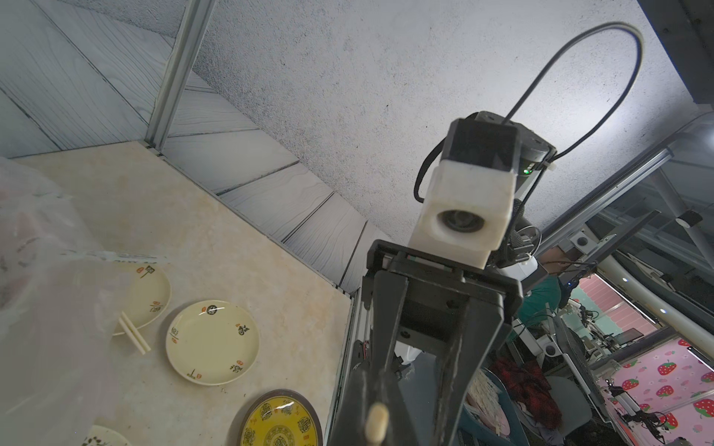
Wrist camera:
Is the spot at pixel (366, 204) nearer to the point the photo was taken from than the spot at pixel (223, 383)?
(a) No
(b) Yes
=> a
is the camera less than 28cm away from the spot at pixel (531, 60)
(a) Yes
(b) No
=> b
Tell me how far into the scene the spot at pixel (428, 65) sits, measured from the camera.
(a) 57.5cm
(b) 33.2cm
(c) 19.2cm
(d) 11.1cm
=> a
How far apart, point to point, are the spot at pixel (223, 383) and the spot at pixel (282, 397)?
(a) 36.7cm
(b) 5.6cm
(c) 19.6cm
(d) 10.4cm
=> d
